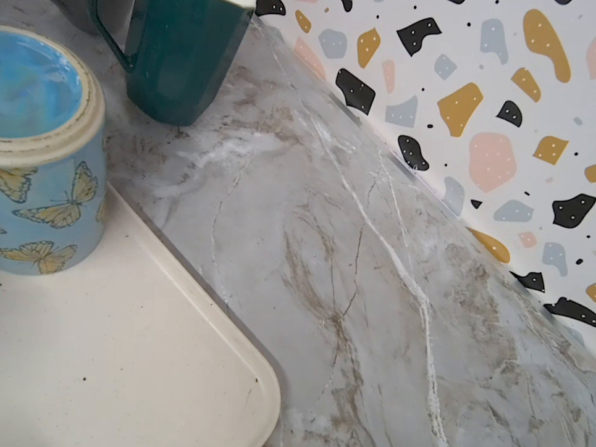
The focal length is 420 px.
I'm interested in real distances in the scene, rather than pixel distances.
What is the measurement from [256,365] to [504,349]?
0.256 metres

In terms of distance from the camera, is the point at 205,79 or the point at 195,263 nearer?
the point at 195,263

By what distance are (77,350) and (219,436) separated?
0.339ft

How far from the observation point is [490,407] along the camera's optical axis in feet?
1.170

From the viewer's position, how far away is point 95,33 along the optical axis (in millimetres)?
407

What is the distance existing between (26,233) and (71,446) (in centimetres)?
11.6

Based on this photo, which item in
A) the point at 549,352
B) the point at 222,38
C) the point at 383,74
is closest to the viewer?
the point at 222,38

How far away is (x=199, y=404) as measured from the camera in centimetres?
26.9

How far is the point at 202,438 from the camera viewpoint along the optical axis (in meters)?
0.259

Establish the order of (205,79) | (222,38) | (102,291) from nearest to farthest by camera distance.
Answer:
(102,291) → (222,38) → (205,79)

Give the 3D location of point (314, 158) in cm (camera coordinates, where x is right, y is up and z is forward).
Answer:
(1.7, 6.2, 43.4)

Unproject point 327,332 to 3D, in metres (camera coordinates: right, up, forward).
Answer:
(0.024, -0.084, 0.335)

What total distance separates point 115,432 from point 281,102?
334 millimetres

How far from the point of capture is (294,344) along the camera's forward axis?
31.8 centimetres

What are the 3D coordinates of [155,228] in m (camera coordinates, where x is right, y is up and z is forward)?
(-0.111, -0.005, 0.328)

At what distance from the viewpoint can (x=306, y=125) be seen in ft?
1.496

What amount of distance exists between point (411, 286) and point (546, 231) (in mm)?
177

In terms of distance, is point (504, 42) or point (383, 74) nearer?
point (504, 42)

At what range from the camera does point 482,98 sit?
1.419 ft

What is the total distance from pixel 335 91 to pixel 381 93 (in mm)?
65

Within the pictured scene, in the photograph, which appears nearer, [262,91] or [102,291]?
[102,291]

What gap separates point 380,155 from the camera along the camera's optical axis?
0.479m

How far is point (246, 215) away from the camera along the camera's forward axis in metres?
0.365
